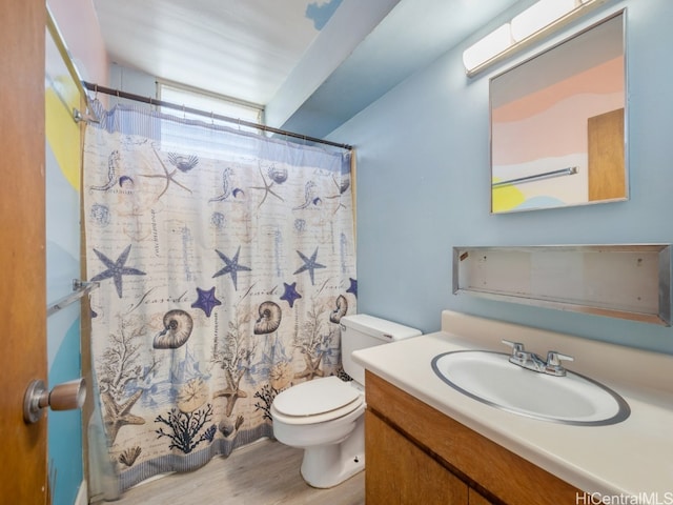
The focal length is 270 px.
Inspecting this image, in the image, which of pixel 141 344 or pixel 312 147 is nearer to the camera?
pixel 141 344

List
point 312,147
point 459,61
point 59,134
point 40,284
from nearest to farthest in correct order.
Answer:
point 40,284 < point 59,134 < point 459,61 < point 312,147

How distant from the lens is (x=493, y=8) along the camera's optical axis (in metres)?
1.12

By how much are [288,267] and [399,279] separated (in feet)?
2.34

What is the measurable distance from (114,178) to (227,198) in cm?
52

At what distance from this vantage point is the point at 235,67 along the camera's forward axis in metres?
2.00

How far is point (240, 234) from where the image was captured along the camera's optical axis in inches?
64.7

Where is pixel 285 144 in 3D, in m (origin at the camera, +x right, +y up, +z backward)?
(-0.34, 0.71, -1.81)

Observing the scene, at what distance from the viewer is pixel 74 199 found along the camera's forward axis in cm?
118

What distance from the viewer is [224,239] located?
5.25ft

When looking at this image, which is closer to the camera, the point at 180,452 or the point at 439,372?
the point at 439,372

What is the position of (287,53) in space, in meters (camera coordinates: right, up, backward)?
(-0.33, 1.35, -1.86)

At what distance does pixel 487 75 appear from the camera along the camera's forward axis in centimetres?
121

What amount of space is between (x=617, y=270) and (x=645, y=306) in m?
0.12

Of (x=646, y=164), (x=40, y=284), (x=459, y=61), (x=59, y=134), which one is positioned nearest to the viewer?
(x=40, y=284)

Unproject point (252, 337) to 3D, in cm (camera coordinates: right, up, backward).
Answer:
(-52, -52, -170)

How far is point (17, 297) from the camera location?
16.5 inches

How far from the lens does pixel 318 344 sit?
1929mm

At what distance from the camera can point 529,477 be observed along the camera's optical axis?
1.89 ft

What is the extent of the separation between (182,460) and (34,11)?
1860mm

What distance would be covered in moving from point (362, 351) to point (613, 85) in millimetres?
1222

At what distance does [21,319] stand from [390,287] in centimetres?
157
